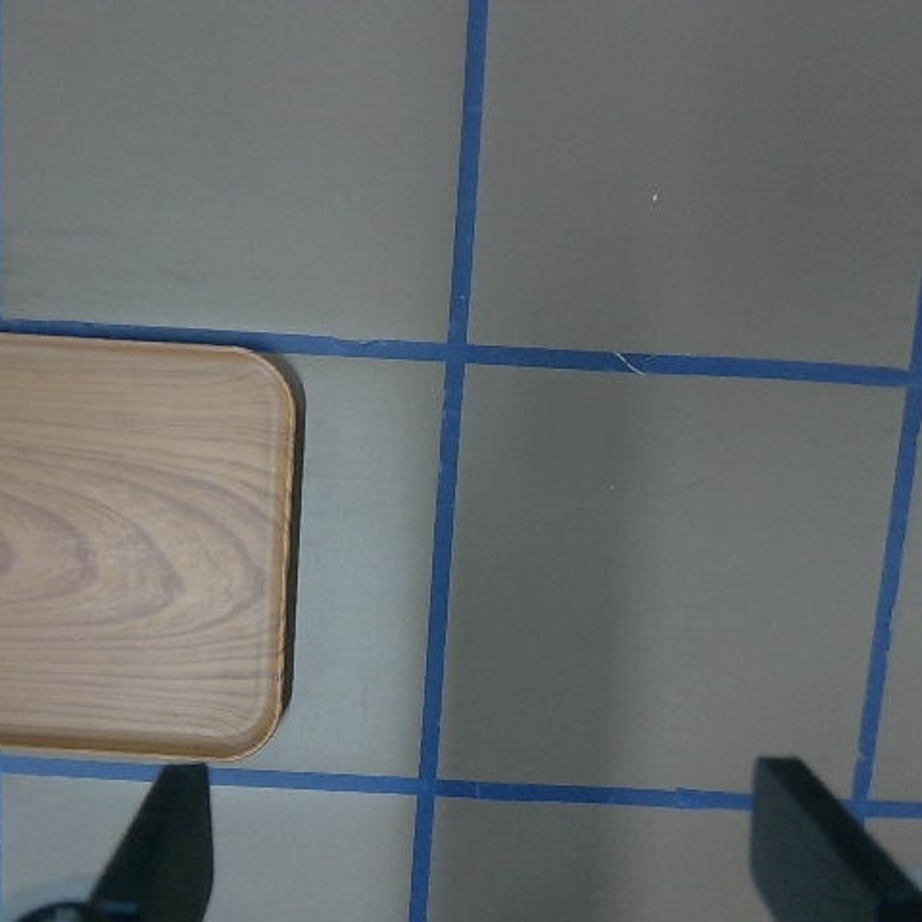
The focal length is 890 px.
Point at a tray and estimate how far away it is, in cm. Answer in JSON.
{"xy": [18, 538], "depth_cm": 48.3}
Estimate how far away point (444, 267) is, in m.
0.466
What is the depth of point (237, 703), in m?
0.493
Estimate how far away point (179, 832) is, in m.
0.130
